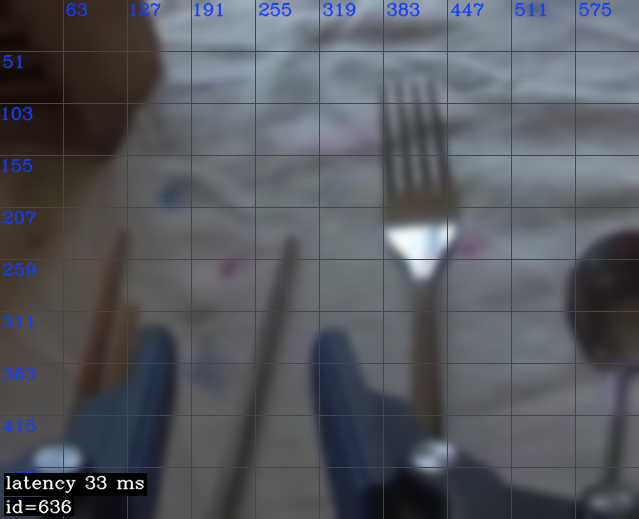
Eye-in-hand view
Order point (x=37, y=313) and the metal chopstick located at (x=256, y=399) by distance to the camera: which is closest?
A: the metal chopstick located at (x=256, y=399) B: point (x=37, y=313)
A
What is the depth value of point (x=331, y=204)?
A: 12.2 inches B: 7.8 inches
B
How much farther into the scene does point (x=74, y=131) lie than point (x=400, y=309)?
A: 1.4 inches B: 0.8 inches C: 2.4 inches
C
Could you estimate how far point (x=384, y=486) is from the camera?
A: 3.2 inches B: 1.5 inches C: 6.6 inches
A
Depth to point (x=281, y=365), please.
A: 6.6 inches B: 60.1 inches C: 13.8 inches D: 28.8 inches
A
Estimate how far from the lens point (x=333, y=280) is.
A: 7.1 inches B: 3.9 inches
A
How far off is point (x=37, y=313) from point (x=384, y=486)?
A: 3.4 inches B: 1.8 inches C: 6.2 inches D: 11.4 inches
C
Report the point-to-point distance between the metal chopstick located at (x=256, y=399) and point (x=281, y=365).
0.5 inches
